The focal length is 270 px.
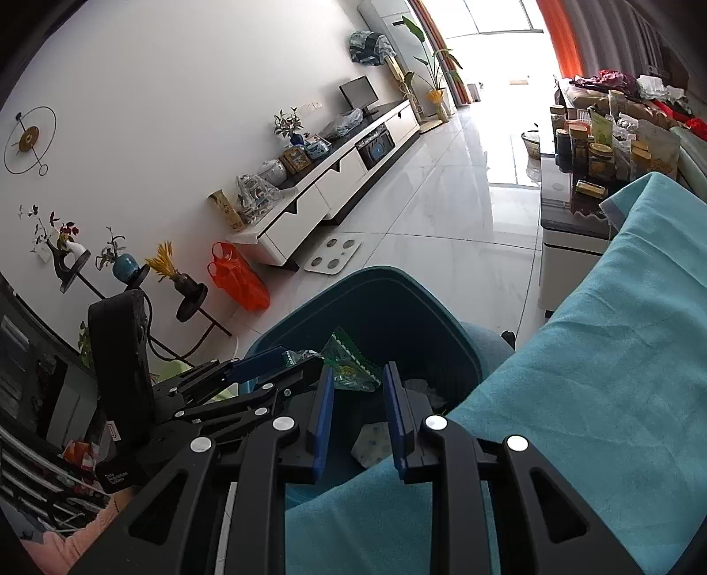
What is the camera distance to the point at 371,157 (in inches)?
71.06

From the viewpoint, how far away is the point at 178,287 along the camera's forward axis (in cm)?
118.8

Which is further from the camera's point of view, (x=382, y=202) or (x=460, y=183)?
(x=382, y=202)

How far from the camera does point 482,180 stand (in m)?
1.44

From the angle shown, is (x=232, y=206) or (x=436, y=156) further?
(x=436, y=156)

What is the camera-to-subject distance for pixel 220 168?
1372 millimetres

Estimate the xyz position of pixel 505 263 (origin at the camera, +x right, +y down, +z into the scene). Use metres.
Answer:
(0.633, -0.181, 1.016)

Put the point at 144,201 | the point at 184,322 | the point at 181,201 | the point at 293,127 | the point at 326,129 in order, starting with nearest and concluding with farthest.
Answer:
the point at 144,201 → the point at 181,201 → the point at 184,322 → the point at 293,127 → the point at 326,129

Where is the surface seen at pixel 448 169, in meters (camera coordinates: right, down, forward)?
(0.658, -0.974, 1.676)

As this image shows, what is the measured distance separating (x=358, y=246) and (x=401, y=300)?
1.27m

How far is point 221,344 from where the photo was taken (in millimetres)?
1500

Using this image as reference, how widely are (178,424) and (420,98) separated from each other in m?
3.27

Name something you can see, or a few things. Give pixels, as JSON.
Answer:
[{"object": "teal cloth", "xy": [597, 376]}]

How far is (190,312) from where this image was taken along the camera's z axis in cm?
125.2

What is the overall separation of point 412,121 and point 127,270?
8.546 ft

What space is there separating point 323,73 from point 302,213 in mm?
1456

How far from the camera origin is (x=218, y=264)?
131.8 centimetres

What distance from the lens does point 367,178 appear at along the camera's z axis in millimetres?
1843
